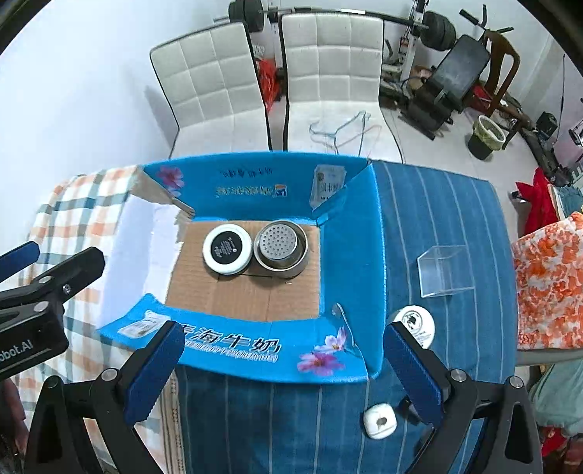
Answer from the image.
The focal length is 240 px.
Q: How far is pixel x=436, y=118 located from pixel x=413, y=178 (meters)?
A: About 1.290 meters.
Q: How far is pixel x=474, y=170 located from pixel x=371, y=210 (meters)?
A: About 1.577 meters.
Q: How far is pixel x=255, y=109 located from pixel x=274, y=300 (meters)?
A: About 0.871 meters.
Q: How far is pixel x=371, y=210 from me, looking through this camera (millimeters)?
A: Depth: 251 millimeters.
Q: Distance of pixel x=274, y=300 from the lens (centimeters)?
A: The depth is 31.9 centimeters.
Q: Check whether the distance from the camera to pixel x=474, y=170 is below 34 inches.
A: No.
